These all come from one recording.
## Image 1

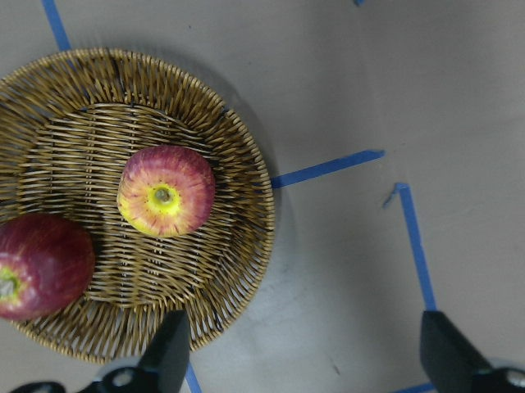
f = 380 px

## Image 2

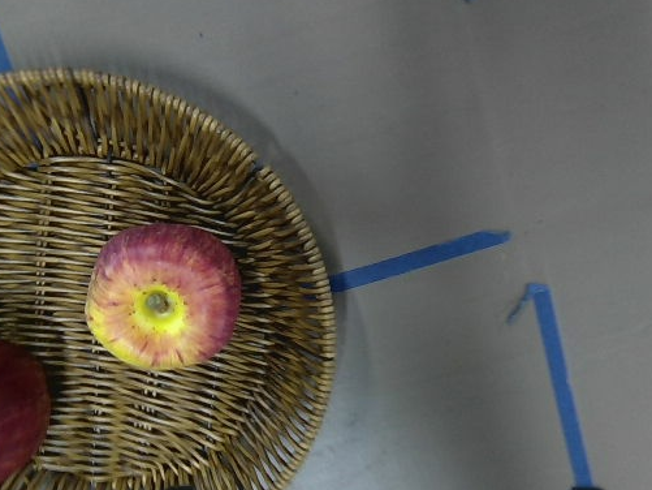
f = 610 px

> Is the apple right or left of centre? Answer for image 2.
left
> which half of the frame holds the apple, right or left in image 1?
left
